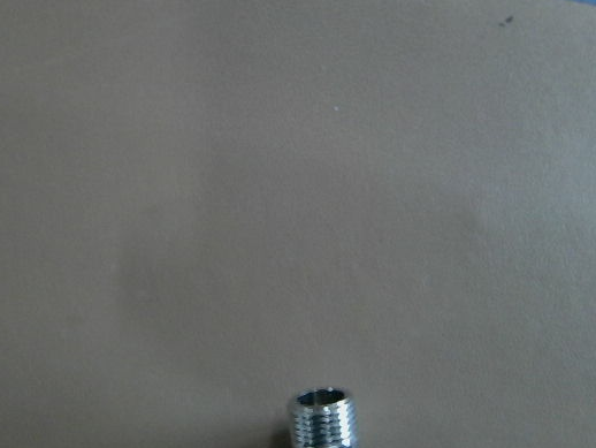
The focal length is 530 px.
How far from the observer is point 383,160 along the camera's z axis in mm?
190

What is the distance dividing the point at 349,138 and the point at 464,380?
0.312ft

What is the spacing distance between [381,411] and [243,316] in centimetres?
6.0

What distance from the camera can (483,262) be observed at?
7.53 inches

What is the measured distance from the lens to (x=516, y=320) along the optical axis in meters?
0.192

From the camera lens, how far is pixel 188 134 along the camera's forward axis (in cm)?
18.9

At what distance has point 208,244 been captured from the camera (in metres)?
0.190

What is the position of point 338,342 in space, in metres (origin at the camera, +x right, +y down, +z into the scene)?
(0.014, 0.042, 0.191)

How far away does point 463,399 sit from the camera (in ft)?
0.629

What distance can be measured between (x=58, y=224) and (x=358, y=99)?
0.116 metres

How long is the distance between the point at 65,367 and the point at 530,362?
0.544ft

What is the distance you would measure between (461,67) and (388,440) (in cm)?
13.5

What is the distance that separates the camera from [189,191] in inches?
7.45

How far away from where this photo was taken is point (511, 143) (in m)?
0.191

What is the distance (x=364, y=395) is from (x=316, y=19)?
0.135 metres

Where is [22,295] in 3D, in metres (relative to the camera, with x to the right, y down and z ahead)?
(-0.099, 0.026, 0.189)

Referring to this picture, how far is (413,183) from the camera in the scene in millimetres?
190

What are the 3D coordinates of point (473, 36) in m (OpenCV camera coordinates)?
(0.063, -0.067, 0.190)
